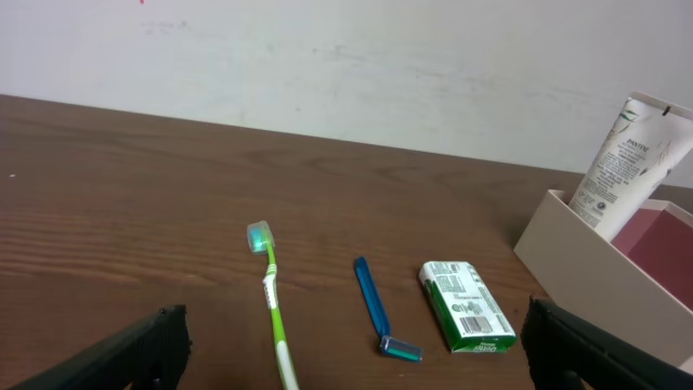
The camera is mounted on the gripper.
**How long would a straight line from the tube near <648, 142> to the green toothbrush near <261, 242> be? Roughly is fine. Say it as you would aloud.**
thirty-six centimetres

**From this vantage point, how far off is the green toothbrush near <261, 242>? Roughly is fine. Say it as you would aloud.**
thirty-four centimetres

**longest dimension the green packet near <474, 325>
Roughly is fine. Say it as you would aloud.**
nine centimetres

